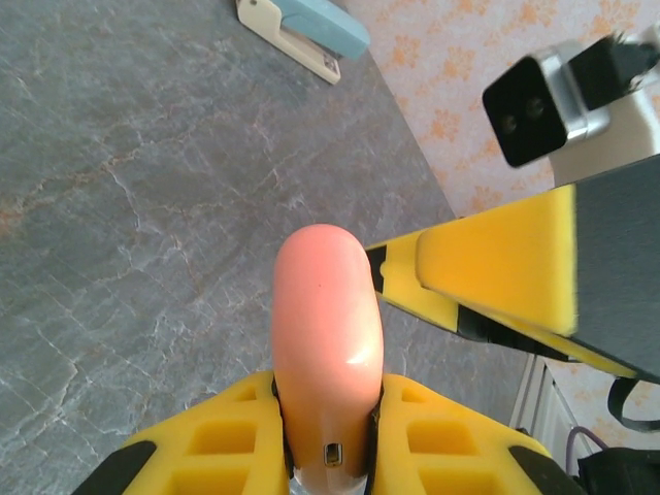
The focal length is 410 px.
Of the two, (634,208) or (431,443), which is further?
(634,208)

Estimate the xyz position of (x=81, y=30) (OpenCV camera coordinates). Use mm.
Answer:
(-155, -139, 256)

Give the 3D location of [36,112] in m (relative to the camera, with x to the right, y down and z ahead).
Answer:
(-0.154, -0.072, 0.214)

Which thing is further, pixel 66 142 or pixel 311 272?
pixel 66 142

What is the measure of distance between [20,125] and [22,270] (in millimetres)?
79

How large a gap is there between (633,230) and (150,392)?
20.7 cm

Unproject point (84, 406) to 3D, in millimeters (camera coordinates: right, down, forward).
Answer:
(-107, 70, 179)

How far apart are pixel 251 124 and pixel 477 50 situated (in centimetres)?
44.7

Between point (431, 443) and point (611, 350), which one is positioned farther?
point (611, 350)

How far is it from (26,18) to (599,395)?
80.6 centimetres

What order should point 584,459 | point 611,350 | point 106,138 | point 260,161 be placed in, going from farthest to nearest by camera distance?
point 584,459 > point 260,161 > point 106,138 > point 611,350

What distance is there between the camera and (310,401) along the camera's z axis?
6.9cm

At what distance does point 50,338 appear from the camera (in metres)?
0.179

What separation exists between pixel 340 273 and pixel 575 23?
0.654 meters

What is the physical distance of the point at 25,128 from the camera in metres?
0.207

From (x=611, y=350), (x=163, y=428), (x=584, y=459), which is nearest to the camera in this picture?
(x=163, y=428)

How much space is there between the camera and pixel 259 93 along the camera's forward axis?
37.2 centimetres

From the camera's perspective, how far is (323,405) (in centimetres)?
6.9

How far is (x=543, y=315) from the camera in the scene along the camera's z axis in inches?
3.63

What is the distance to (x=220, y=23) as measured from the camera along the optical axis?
37.0 centimetres

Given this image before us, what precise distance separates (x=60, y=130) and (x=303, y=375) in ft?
0.736

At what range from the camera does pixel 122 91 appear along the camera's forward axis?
0.854 feet

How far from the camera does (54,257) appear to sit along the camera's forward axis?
0.193m
